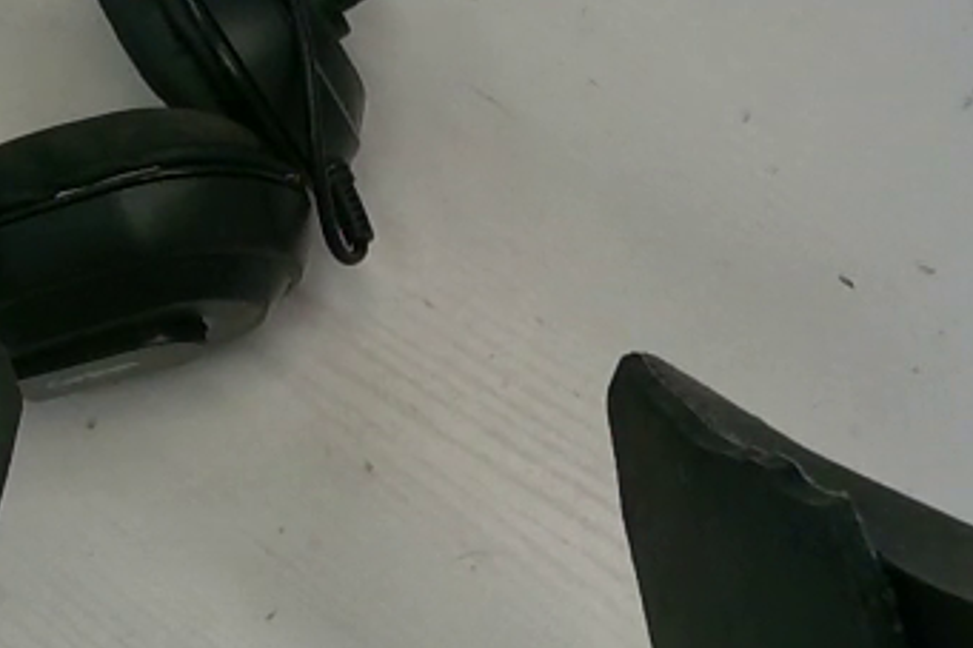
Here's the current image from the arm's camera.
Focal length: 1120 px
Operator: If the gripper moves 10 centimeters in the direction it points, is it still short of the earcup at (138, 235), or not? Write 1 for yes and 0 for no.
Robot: 0
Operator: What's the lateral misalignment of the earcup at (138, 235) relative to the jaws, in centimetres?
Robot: Roughly 3.8 centimeters to the left.
